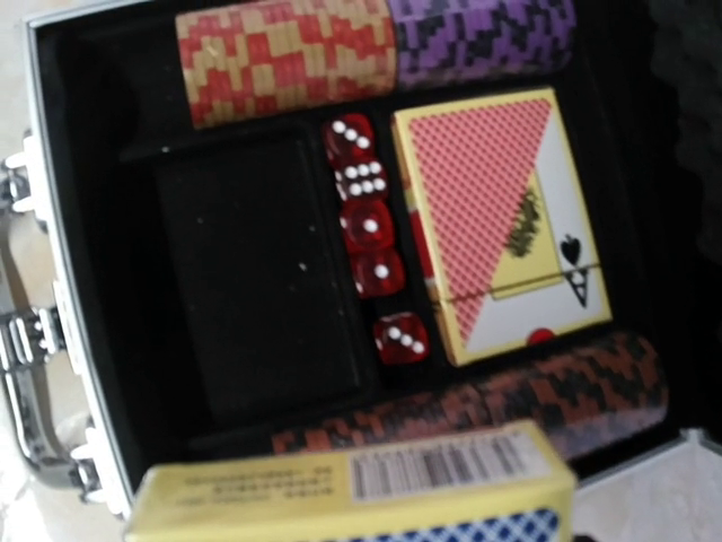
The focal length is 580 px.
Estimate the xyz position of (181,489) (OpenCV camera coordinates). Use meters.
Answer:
(-0.027, 0.033, 0.083)

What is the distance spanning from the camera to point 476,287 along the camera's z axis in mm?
196

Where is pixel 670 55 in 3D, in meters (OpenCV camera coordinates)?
(0.114, -0.078, 0.185)

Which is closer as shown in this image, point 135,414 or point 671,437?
point 135,414

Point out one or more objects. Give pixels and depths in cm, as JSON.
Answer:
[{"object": "red deck", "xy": [496, 216], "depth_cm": 19.9}, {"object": "blue deck", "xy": [361, 487], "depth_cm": 8.0}]

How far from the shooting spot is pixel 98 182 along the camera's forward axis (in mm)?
175

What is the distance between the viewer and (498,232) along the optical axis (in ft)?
0.653

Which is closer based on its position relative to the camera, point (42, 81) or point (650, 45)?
point (42, 81)

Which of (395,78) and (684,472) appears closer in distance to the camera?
(395,78)

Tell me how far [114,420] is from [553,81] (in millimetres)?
196

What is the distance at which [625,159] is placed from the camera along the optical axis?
7.76 inches

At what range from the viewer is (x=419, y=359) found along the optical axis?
0.646ft

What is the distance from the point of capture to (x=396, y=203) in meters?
0.202

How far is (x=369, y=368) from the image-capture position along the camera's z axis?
0.642 feet

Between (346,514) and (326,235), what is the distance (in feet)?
0.460

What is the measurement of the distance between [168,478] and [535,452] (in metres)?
0.058

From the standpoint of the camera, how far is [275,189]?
0.205 meters

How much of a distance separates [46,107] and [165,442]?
0.370ft
